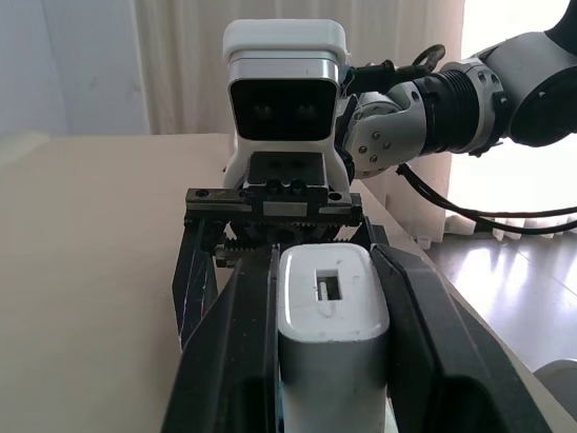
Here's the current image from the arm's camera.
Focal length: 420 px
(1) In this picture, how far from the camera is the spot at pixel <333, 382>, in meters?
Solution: 0.076 m
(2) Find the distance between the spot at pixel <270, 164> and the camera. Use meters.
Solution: 0.186 m
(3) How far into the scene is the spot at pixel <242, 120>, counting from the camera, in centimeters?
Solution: 17.3 cm
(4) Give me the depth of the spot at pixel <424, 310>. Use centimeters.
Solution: 6.9 cm
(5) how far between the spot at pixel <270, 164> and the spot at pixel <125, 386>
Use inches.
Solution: 4.7 in
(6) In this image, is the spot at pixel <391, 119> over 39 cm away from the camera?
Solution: nope
